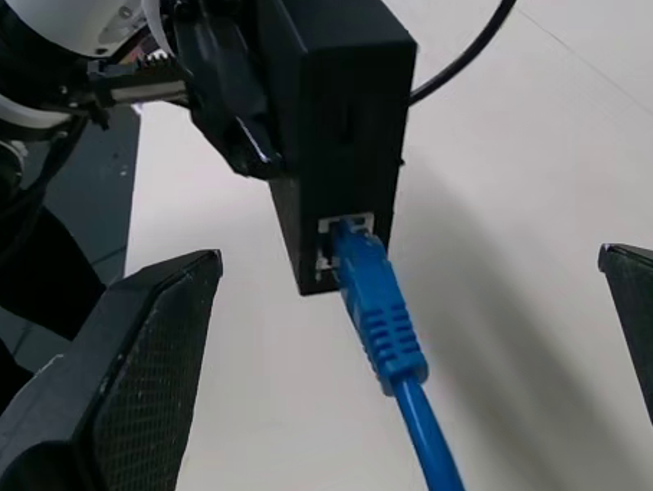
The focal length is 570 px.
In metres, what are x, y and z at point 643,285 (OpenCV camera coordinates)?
(0.049, 0.006, 0.086)

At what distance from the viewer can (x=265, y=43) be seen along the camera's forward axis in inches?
4.42

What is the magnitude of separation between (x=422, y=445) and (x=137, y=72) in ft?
0.442

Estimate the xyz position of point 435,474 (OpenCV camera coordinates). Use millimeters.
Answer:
(16, 33, 83)

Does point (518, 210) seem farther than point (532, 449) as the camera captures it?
Yes

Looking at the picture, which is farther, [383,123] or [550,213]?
[550,213]

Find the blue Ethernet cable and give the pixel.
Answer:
(400, 367)

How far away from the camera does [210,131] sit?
0.418 feet

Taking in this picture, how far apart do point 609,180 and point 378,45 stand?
0.290 meters

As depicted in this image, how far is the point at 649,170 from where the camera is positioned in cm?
32.7

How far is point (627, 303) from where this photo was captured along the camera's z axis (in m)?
0.092

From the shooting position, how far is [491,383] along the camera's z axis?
27.1 centimetres

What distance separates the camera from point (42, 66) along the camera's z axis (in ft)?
0.784

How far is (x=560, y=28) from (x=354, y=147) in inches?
16.60

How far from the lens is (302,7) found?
102mm

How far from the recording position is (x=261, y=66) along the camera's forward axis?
119 mm

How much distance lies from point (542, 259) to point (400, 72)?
0.242 m
